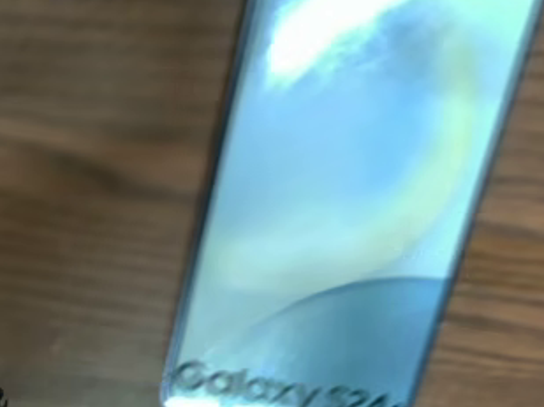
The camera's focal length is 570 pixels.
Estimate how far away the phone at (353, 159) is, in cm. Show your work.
True size ≈ 7.4 cm
Edges: (221, 128), (480, 189)
Size in pixels = √((480 - 221)² + (189 - 128)²) = 266 px
Distance = focal length × true size / size in pixels = 570 × 7.4 / 266 = 15.9 cm
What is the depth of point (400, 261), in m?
0.163
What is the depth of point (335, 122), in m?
0.152
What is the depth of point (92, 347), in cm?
16.8
